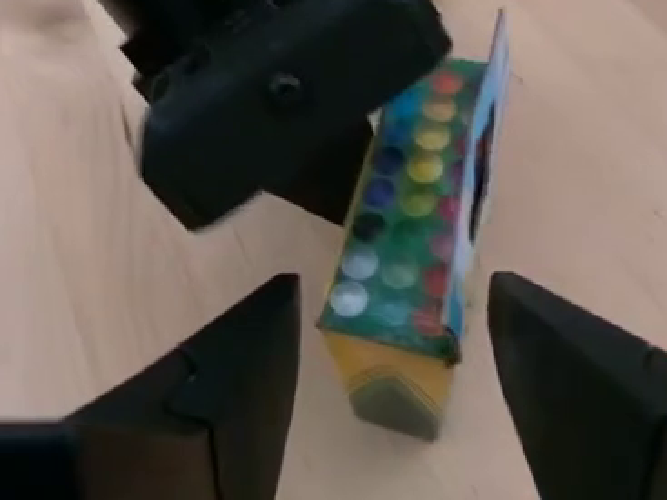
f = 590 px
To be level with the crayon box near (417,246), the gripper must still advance 14 millimetres.
